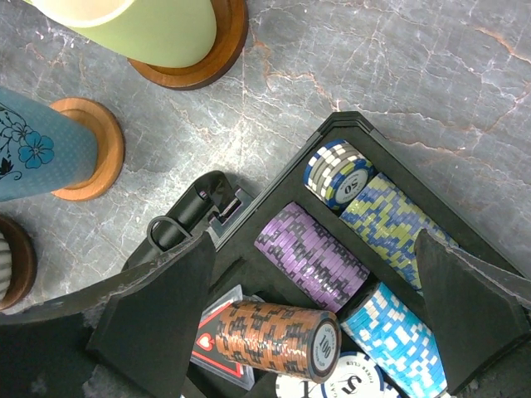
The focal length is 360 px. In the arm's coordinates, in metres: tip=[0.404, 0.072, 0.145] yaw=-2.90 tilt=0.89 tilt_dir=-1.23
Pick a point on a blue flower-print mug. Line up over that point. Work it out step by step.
Blue flower-print mug: at (32, 148)
Where the gripper would land: (330, 225)
Gap right in the image ≈ -0.192 m
Gap up in the image ≈ 0.049 m
Image right, in the arm's axes = (cos(yaw), sin(yaw)) = (cos(-2.90), sin(-2.90)) = (-0.971, -0.239)
Image up, in the arm's axes = (-sin(yaw), cos(yaw)) = (0.239, -0.971)
Move = gap right * image right + gap up * image up = -0.192 * (-0.971, -0.239) + 0.049 * (0.239, -0.971) = (0.198, -0.002) m
Target = tip + move = (0.404, 0.072) + (0.198, -0.002) = (0.602, 0.070) m
Length of the move = sqrt(0.198^2 + (-0.002)^2) = 0.198 m
Lined up to begin with (within 0.02 m)? 0.198 >= 0.02, so no
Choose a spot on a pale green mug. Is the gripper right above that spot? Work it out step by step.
Pale green mug: at (159, 31)
Where the gripper would land: (330, 225)
Gap right in the image ≈ -0.101 m
Gap up in the image ≈ 0.120 m
Image right, in the arm's axes = (cos(yaw), sin(yaw)) = (cos(-2.90), sin(-2.90)) = (-0.971, -0.239)
Image up, in the arm's axes = (-sin(yaw), cos(yaw)) = (0.239, -0.971)
Move = gap right * image right + gap up * image up = -0.101 * (-0.971, -0.239) + 0.120 * (0.239, -0.971) = (0.127, -0.092) m
Target = tip + move = (0.404, 0.072) + (0.127, -0.092) = (0.531, -0.020) m
Length of the move = sqrt(0.127^2 + (-0.092)^2) = 0.157 m
Lined up (within 0.02 m)? 0.157 >= 0.02, so no
